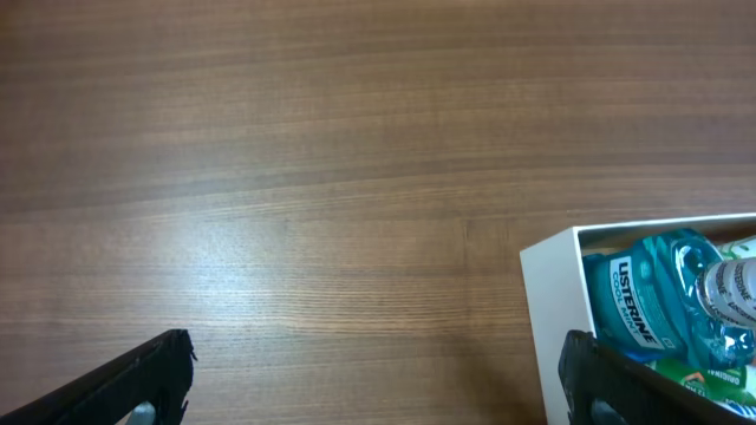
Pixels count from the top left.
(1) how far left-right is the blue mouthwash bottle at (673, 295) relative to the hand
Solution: 6.2 in to the right
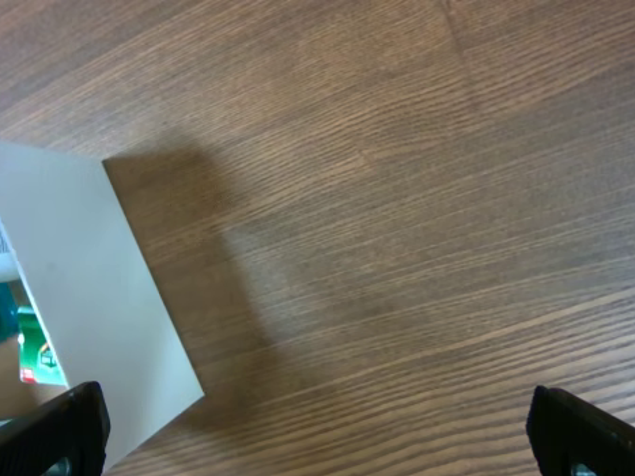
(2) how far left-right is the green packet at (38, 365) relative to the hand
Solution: 7.9 in to the left
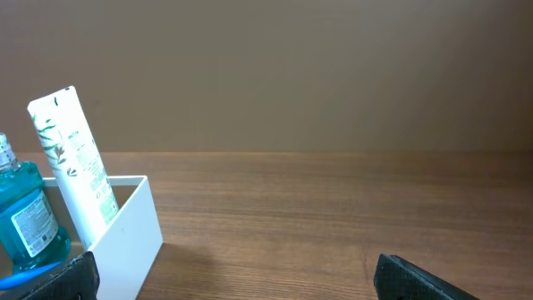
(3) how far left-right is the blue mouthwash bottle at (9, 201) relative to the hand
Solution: 9.4 in to the left
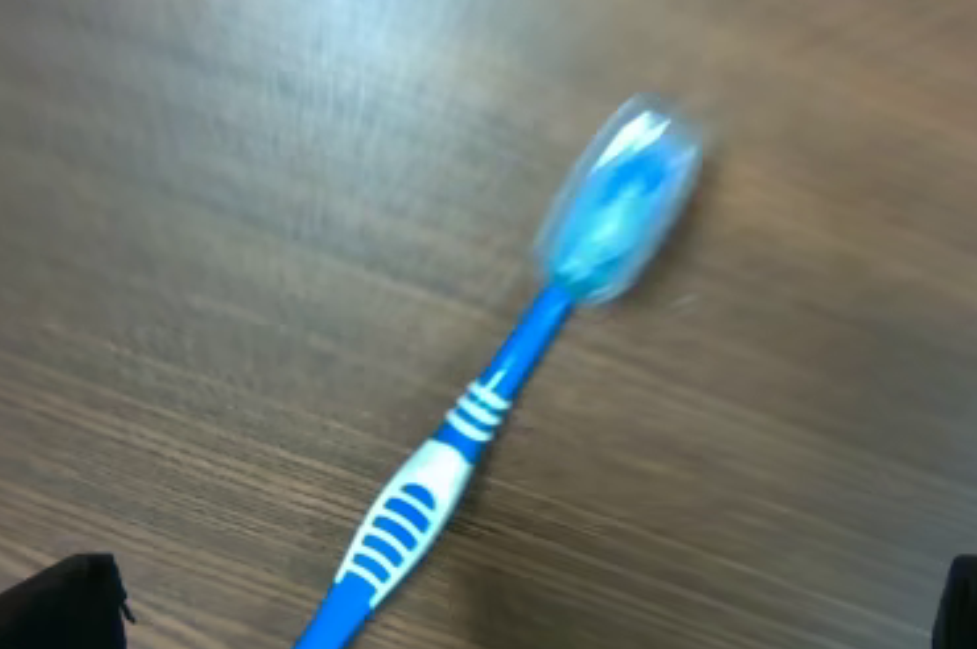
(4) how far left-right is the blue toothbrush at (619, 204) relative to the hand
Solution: 0.6 in to the right
